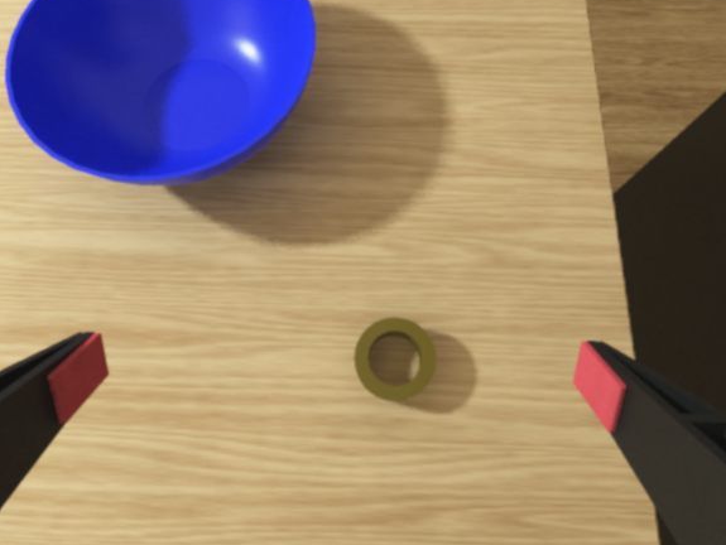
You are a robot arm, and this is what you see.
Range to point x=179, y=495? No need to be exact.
11 inches

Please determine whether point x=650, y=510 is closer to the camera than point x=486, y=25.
yes

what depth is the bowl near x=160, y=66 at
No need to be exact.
14 inches

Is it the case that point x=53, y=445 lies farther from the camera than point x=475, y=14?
no

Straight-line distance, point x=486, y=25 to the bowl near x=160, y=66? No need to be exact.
10 inches

